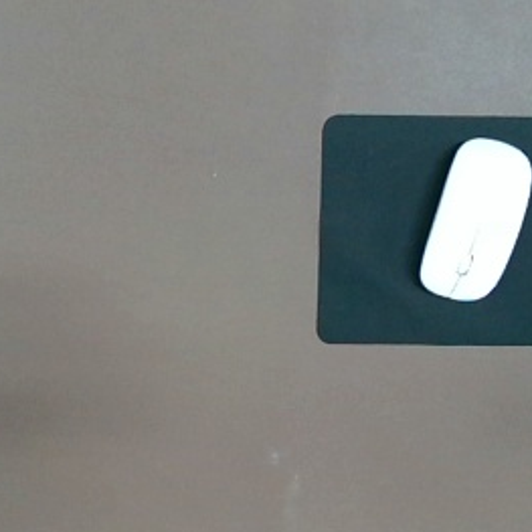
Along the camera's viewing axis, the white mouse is 528 millimetres out.
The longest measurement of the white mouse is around 111 millimetres.
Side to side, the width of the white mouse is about 59 millimetres.
